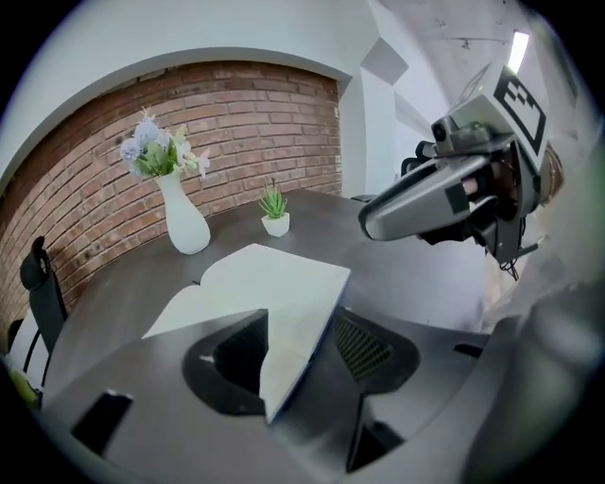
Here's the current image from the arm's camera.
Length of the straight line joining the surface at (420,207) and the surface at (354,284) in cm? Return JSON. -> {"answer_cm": 15.4}
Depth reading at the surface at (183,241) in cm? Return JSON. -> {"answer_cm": 29.3}
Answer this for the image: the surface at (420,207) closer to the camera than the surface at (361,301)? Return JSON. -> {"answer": true}
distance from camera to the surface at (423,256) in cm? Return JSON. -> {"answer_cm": 23.1}
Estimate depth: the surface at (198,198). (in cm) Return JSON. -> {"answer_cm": 52.4}
